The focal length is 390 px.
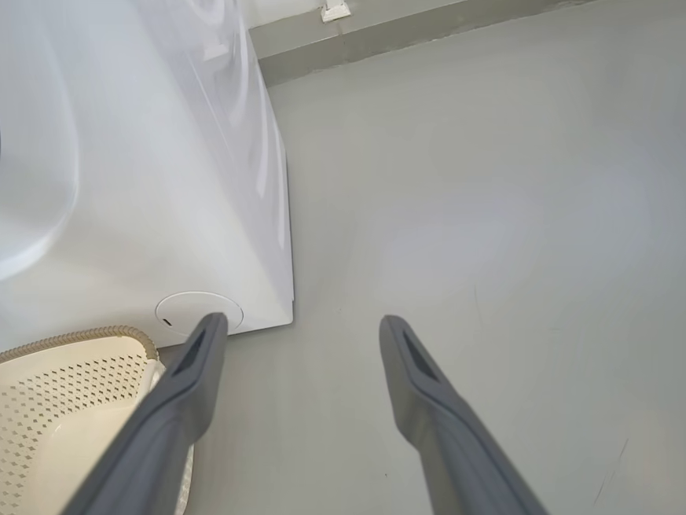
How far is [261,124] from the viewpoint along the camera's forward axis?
1.721ft

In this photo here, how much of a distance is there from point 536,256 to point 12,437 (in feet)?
2.339

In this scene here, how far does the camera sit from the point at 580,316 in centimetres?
46.7

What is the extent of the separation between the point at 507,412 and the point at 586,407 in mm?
75

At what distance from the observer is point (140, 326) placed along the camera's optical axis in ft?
1.525

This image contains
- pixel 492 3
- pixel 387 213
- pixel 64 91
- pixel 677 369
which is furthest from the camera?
pixel 492 3

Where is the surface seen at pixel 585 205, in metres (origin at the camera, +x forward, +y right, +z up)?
(0.563, 0.329, 0.071)

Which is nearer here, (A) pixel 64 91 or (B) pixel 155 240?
(A) pixel 64 91

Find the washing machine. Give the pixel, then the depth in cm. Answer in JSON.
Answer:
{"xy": [142, 177], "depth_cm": 29.7}

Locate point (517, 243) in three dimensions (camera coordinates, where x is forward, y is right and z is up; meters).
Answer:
(0.544, 0.231, 0.019)

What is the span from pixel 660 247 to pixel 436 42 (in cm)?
66.5

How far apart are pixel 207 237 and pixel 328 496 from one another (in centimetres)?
29.1

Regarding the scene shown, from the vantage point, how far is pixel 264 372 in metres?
0.485

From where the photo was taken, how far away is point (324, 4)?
3.063ft

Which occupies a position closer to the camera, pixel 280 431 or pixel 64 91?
pixel 64 91

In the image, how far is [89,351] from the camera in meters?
0.411

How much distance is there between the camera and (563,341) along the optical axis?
45.3 cm

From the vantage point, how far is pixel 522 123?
2.262 feet
